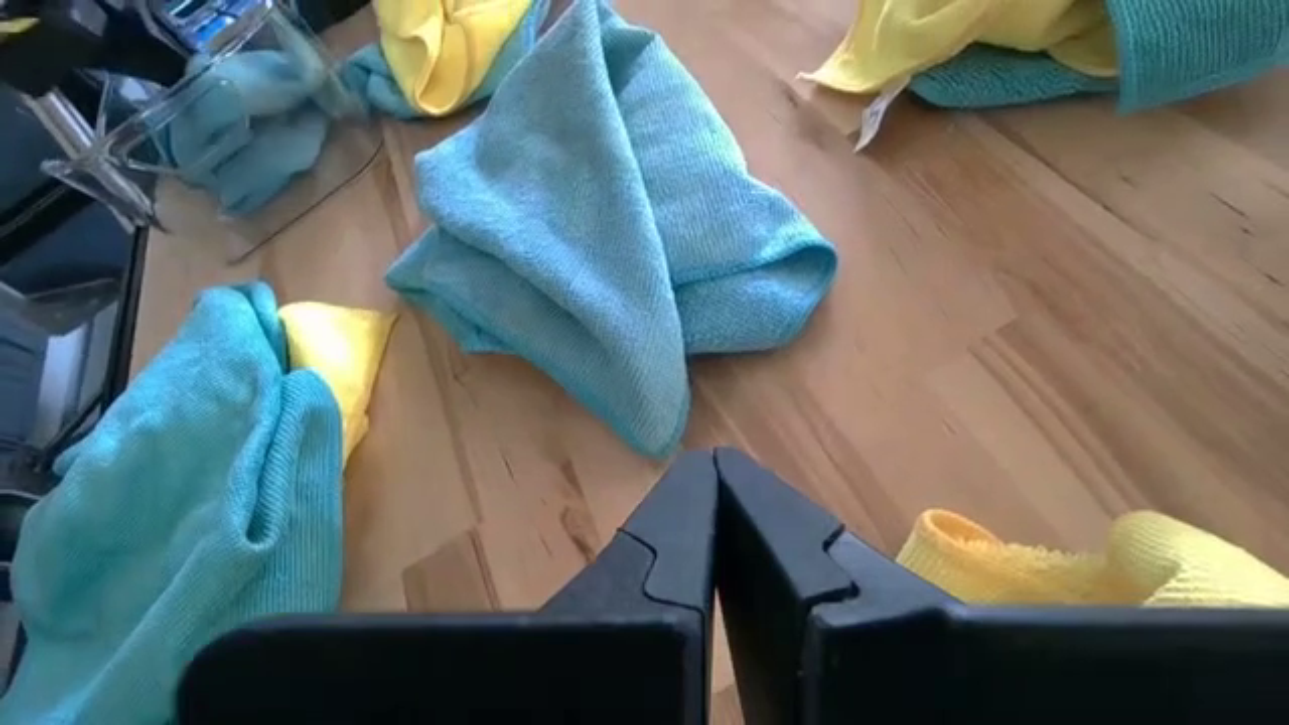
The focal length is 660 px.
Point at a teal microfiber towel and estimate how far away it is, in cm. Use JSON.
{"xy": [615, 258], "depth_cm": 24.9}
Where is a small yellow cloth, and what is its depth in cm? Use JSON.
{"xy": [1165, 564], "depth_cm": 14.2}
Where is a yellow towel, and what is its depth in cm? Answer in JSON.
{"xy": [911, 33], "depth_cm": 26.0}
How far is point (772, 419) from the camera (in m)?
0.244
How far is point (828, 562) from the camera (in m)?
0.067
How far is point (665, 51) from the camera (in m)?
0.301
